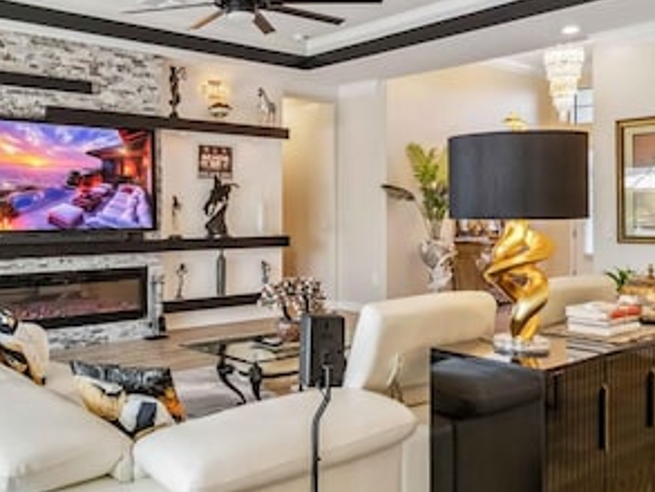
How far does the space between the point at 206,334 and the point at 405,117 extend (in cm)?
363

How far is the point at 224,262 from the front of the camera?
752 centimetres

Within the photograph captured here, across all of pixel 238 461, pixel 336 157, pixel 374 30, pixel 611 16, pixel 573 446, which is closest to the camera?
pixel 238 461

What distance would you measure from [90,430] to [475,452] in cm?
124

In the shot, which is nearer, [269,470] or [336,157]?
[269,470]

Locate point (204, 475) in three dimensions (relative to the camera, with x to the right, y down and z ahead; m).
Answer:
(-0.30, 0.54, 1.65)

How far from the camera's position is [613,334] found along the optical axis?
2631mm

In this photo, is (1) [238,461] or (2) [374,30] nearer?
(1) [238,461]

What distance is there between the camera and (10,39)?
5.65 meters

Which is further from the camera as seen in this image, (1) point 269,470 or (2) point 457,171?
(2) point 457,171

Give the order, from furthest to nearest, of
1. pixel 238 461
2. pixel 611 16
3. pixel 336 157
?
pixel 336 157 > pixel 611 16 > pixel 238 461

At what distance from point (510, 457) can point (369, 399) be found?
1.66 feet

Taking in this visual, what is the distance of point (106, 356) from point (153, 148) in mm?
2065

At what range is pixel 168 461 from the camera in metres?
1.68

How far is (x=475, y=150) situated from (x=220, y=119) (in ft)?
17.7

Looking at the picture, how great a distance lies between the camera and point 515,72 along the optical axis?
1008 cm

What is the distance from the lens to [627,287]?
3045 millimetres

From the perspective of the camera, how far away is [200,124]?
22.9ft

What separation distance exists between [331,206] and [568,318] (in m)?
6.17

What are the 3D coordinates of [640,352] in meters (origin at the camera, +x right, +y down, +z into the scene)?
(1.05, 0.36, 2.50)

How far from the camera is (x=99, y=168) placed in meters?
6.26

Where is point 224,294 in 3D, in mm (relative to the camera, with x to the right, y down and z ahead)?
(-1139, 516, 7511)

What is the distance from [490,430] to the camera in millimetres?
2355
